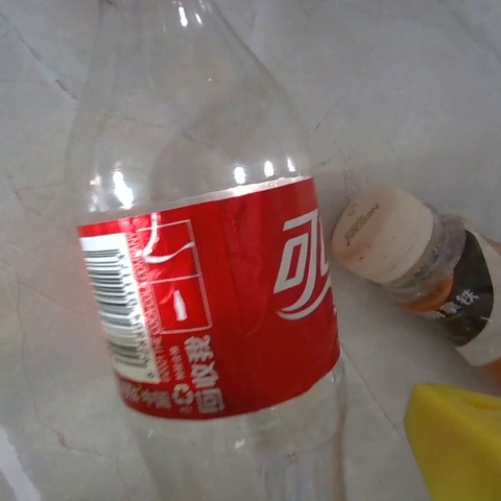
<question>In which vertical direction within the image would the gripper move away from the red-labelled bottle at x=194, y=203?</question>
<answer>down</answer>
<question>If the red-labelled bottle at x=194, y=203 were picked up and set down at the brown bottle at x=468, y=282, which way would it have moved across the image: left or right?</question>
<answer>right</answer>
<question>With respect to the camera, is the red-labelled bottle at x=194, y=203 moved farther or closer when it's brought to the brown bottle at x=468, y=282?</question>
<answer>farther</answer>
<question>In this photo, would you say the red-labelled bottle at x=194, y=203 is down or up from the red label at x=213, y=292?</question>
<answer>up</answer>
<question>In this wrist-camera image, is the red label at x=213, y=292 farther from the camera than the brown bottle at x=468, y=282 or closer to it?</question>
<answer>closer</answer>
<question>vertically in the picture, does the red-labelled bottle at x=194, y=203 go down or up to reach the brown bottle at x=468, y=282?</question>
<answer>down</answer>
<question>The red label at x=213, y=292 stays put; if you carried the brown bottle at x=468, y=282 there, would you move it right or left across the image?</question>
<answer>left</answer>
